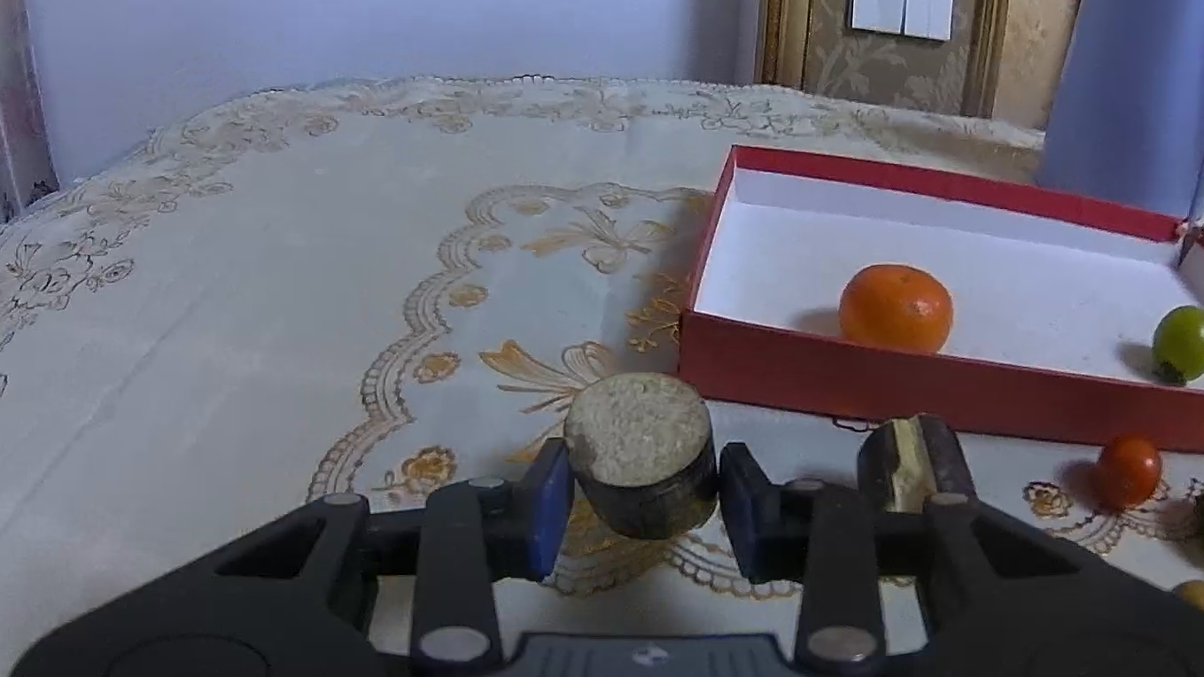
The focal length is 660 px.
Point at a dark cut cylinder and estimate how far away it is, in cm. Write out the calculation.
Pixel: (634, 431)
Opposite edges: (628, 373), (655, 539)
Apparent span = sqrt((655 - 628)^2 + (539 - 373)^2) = 168 px
Actual span: about 3.9 cm
Depth = focal length * actual span / apparent span = 660 * 3.9 / 168 = 15.3 cm
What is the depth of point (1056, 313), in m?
0.287
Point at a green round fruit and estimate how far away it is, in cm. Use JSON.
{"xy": [1186, 339], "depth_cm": 22.8}
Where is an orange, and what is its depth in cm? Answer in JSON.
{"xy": [900, 307], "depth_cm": 23.2}
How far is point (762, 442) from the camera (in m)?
0.213
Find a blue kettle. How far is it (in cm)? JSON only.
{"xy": [1142, 96], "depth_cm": 36.1}
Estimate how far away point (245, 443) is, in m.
0.194
